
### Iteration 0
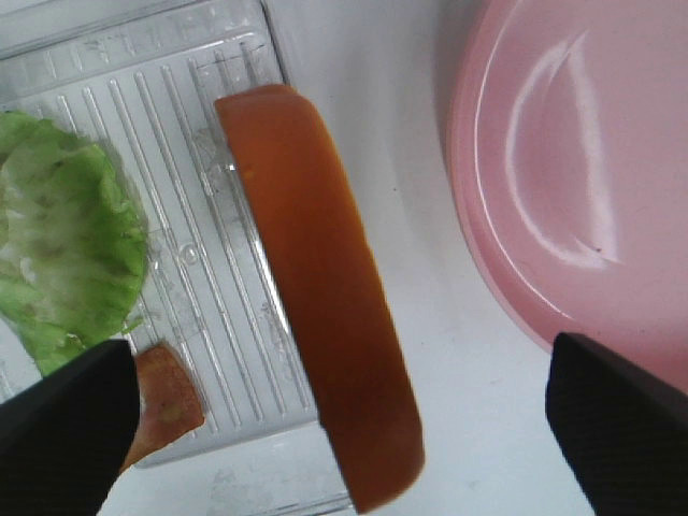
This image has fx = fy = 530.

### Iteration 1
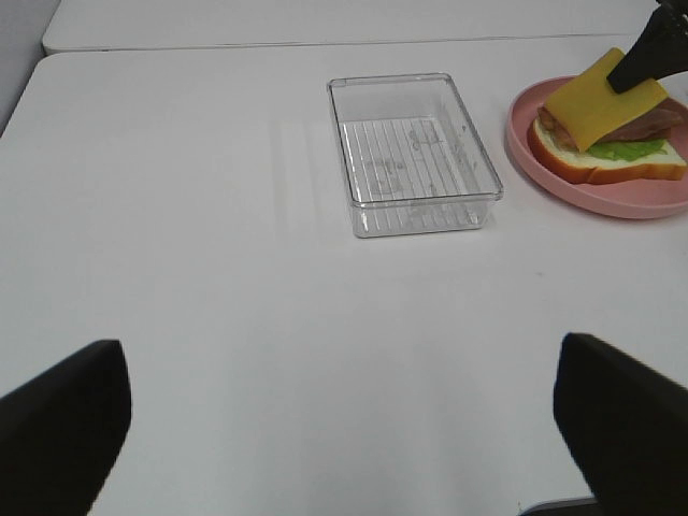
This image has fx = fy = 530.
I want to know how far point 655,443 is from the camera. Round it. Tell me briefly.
The picture puts point 655,443 at a depth of 9 centimetres.

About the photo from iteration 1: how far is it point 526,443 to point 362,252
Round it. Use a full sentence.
The actual distance between point 526,443 and point 362,252 is close to 20 centimetres.

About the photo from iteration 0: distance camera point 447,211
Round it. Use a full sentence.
The estimated depth of point 447,211 from the camera is 23 centimetres.

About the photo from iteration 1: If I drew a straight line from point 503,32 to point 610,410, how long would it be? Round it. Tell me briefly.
The estimated distance from point 610,410 to point 503,32 is 73 centimetres.

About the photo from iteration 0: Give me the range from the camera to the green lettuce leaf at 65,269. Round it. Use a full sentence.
The green lettuce leaf at 65,269 lies at roughly 22 centimetres from the camera.

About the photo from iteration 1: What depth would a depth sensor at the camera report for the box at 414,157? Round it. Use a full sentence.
The box at 414,157 has a depth from the camera of 56 centimetres.

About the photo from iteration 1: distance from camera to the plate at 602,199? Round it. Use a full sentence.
The camera is separated from the plate at 602,199 by 49 centimetres.

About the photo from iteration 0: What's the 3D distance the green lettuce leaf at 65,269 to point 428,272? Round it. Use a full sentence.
The estimated distance from point 428,272 to the green lettuce leaf at 65,269 is 15 centimetres.

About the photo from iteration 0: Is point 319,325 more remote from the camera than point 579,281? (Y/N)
N

